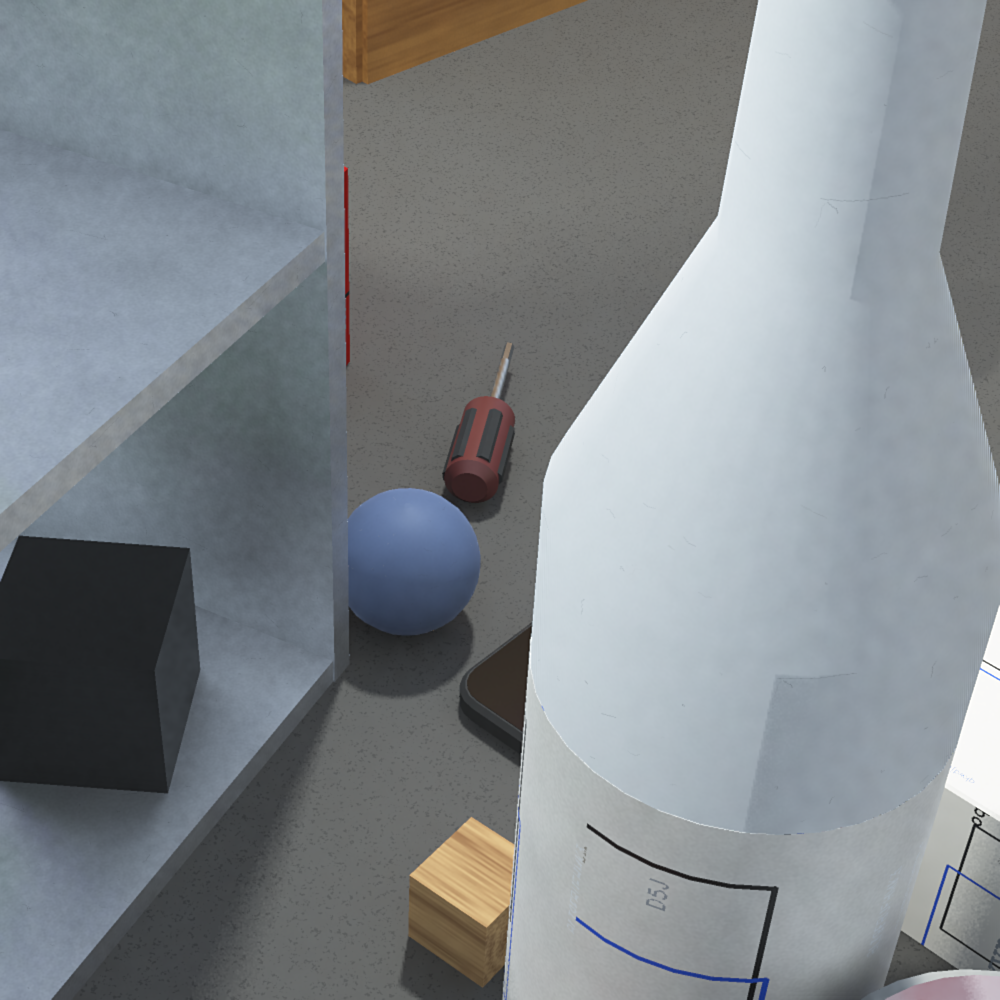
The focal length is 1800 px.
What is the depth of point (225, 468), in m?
0.484
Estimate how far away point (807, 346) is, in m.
0.249
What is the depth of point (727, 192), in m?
0.253
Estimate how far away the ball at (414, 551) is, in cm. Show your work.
Real size: about 4.1 cm
Endpoints: (414, 489), (414, 634)
Size in the image = 634 - 489 = 145 px
Distance from the camera = focal length * real size / size in the image = 1800 * 4.1 / 145 = 50.9 cm
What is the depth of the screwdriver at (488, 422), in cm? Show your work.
Real size: about 1.8 cm
Endpoints: (463, 414), (514, 430)
Size in the image = sqrt((514 - 463)^2 + (430 - 414)^2) = 53 px
Distance from the camera = focal length * real size / size in the image = 1800 * 1.8 / 53 = 61.1 cm
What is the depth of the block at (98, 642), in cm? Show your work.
Real size: about 6.4 cm
Endpoints: (88, 787), (106, 542)
Size in the image = sqrt((106 - 88)^2 + (787 - 542)^2) = 246 px
Distance from the camera = focal length * real size / size in the image = 1800 * 6.4 / 246 = 46.8 cm
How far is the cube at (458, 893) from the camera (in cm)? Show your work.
Real size: about 3.4 cm
Endpoints: (453, 966), (464, 823)
Size in the image = sqrt((464 - 453)^2 + (966 - 823)^2) = 143 px
Distance from the camera = focal length * real size / size in the image = 1800 * 3.4 / 143 = 42.8 cm
